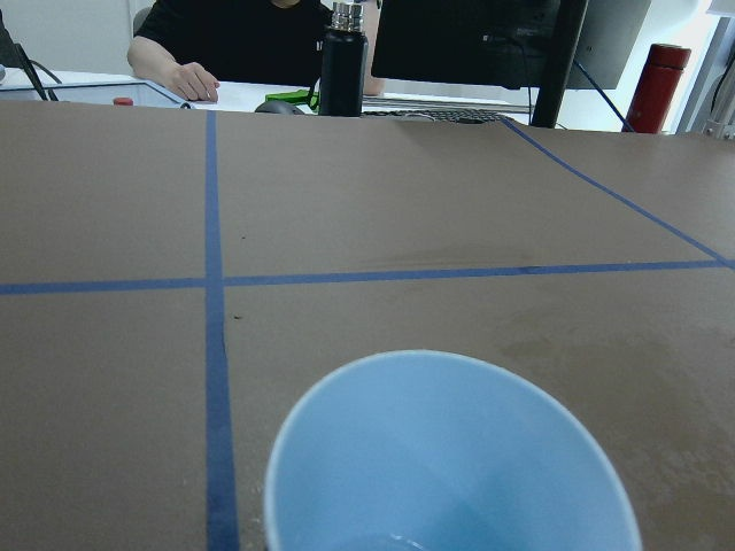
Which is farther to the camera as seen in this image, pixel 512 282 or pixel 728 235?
pixel 728 235

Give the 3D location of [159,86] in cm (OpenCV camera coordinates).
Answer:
(-39.6, -35.5, 100.5)

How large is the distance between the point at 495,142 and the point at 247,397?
0.530m

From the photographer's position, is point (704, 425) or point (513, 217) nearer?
point (704, 425)

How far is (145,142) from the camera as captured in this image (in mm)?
520

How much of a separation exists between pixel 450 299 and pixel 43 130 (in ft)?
1.455

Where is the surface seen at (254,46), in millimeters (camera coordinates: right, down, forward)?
(-250, -501, 1166)

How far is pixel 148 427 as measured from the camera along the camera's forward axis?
0.713 feet

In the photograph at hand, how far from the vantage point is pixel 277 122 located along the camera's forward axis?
0.639 m

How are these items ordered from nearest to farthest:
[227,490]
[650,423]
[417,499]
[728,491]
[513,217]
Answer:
[417,499] → [227,490] → [728,491] → [650,423] → [513,217]

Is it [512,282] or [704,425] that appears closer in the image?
[704,425]

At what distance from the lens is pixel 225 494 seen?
19.5cm

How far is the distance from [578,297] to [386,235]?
0.465 ft

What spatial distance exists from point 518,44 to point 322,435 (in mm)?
830

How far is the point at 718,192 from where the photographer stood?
59.8 centimetres

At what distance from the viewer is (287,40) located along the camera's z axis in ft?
3.844

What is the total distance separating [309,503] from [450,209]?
35.0 cm

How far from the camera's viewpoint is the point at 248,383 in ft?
0.809

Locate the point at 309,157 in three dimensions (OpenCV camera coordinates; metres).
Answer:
(-0.059, -0.117, 0.535)

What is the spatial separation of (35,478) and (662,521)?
23.7cm

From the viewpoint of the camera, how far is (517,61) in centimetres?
84.2

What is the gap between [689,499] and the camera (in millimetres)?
217

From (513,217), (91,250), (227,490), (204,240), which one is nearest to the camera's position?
(227,490)
